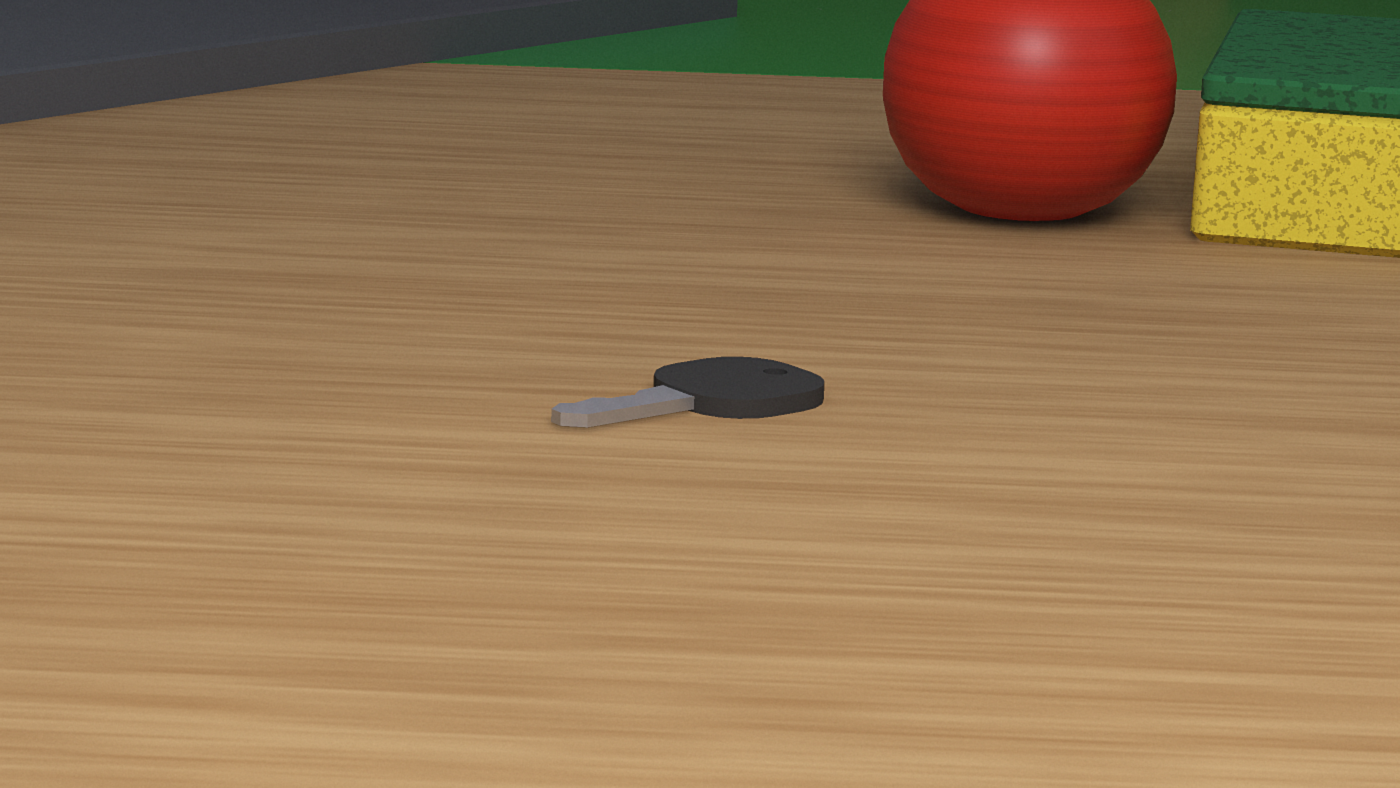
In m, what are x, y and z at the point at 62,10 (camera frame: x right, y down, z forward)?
(-0.178, -0.107, 0.851)

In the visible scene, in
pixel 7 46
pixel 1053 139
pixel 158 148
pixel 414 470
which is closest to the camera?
pixel 414 470

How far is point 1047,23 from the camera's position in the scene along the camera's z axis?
0.602 metres

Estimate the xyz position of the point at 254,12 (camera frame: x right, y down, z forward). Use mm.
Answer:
(-126, -108, 861)

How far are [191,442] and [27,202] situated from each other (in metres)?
0.179

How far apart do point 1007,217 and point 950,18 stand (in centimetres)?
4.4

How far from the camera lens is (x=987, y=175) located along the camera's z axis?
2.005 ft

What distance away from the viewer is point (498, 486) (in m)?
0.436

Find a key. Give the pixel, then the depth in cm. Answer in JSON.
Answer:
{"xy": [706, 393], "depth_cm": 47.8}

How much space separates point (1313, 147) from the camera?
0.608 metres

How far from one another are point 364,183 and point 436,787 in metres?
0.333

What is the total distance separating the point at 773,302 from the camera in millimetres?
554

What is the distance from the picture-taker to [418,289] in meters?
0.553

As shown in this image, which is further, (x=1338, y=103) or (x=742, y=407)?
(x=1338, y=103)

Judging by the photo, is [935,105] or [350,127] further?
[350,127]

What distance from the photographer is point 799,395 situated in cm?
48.0

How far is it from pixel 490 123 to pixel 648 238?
129 mm

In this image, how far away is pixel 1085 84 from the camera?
60.2cm
